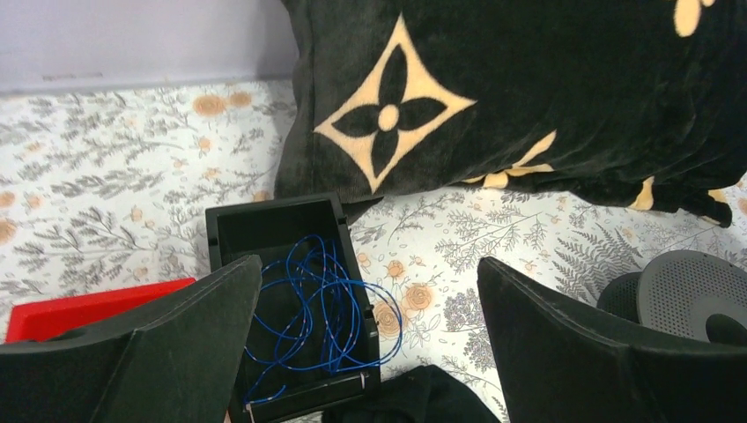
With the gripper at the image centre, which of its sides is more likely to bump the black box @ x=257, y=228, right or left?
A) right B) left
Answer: B
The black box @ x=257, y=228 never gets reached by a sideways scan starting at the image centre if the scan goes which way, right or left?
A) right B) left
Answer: A
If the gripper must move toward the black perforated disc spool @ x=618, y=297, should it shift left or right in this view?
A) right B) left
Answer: A
